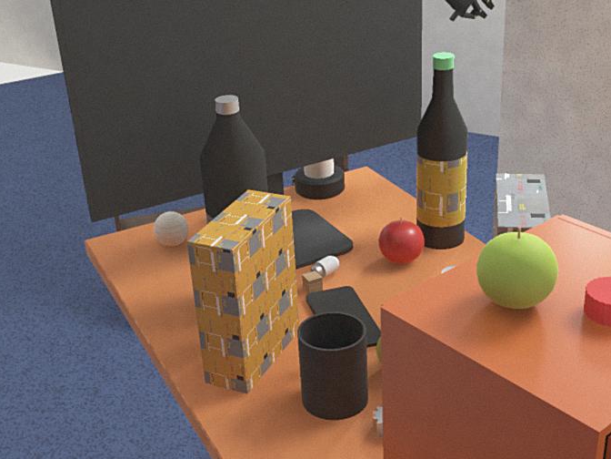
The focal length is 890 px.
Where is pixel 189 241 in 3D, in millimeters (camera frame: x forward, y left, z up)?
(1037, 135, -14)

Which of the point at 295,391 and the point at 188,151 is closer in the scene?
the point at 295,391

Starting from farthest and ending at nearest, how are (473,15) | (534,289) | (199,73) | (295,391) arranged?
(473,15) > (199,73) > (295,391) > (534,289)

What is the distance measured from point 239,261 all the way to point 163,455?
1.510 metres

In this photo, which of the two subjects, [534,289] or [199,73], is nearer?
[534,289]

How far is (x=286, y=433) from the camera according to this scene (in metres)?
1.040

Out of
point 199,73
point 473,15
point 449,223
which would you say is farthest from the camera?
point 473,15

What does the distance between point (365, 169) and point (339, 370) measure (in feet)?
2.401

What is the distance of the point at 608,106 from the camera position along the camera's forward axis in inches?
61.01

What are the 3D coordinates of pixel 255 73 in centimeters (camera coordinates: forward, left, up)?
(130.1, 7.2, 22.8)

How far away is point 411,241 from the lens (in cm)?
133.8

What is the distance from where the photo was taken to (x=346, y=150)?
1433 millimetres

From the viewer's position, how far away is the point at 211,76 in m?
1.269

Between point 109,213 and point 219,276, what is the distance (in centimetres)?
30.9

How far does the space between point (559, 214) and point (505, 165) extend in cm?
17.2

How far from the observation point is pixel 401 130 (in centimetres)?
146.9

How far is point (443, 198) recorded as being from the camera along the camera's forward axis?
1366 mm

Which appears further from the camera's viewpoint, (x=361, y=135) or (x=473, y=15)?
(x=473, y=15)

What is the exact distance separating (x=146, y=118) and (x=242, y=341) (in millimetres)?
369

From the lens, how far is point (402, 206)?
1.551 meters

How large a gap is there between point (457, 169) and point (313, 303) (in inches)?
11.96

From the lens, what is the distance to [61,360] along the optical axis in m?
2.817

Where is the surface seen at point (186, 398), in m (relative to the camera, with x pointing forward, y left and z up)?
(1.107, 0.148, -0.210)
